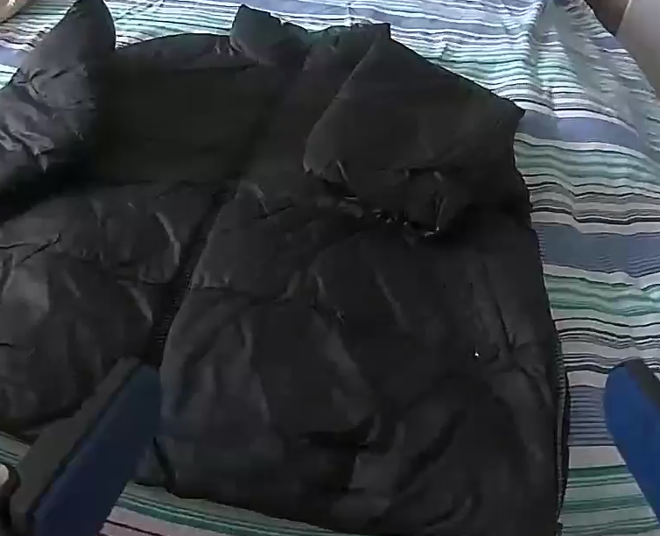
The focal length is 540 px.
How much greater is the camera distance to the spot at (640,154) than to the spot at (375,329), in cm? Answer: It's 26.7 centimeters deeper.
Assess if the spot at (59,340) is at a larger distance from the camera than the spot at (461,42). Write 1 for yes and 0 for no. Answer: 0
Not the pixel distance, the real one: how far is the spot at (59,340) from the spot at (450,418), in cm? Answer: Straight line: 23.0 centimeters.
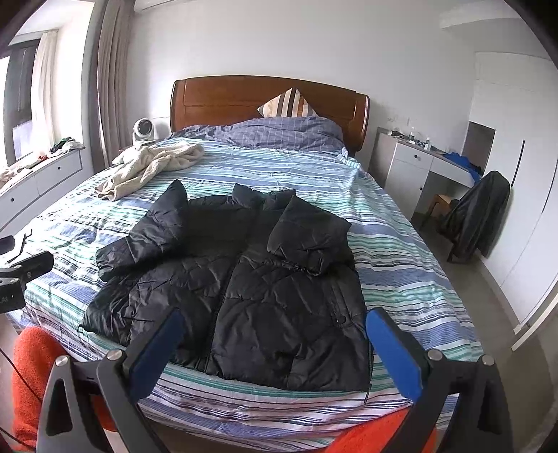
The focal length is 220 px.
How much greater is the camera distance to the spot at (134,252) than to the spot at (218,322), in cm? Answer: It's 9.0 centimeters deeper.
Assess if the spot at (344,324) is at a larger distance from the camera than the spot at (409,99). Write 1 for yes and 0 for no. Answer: 0
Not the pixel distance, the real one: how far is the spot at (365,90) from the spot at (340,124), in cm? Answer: Straight line: 45.9 centimeters.
